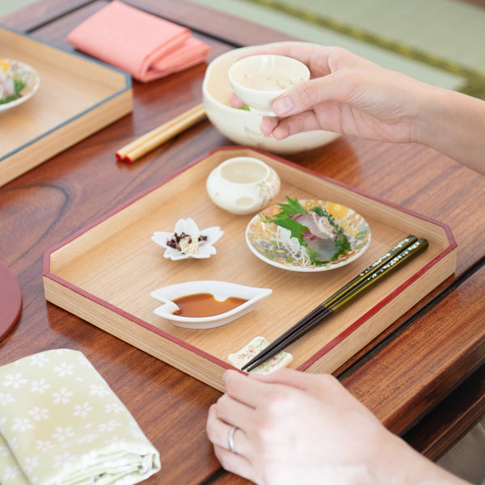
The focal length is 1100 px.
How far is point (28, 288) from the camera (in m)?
0.970
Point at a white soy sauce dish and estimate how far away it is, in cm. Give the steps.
Pixel: (212, 290)
Opposite edges: (155, 308), (272, 292)
Size in the image = √((272 - 155)² + (308 - 292)²) = 118 px
Actual size ≈ 10.0 cm
Depth = focal length · actual size / size in the image = 1100 · 10.0 / 118 = 93.2 cm
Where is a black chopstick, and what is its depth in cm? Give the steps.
Pixel: (343, 296)
Opposite edges: (242, 369), (424, 239)
Size in the image = √((424 - 242)² + (369 - 239)²) = 224 px
Actual size ≈ 19.3 cm
Depth = focal length · actual size / size in the image = 1100 · 19.3 / 224 = 94.8 cm
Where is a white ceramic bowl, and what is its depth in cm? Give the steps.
Pixel: (244, 118)
Opposite edges: (205, 76), (302, 150)
Size in the image = √((302 - 205)² + (150 - 76)²) = 122 px
Actual size ≈ 12.4 cm
Depth = focal length · actual size / size in the image = 1100 · 12.4 / 122 = 111.8 cm
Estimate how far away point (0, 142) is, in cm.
114.5
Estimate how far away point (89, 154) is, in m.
1.150
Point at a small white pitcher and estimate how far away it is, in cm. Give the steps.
Pixel: (242, 185)
Opposite edges: (207, 187), (280, 183)
Size in the image = √((280 - 207)² + (187 - 183)²) = 73 px
Actual size ≈ 6.9 cm
Depth = focal length · actual size / size in the image = 1100 · 6.9 / 73 = 104.0 cm
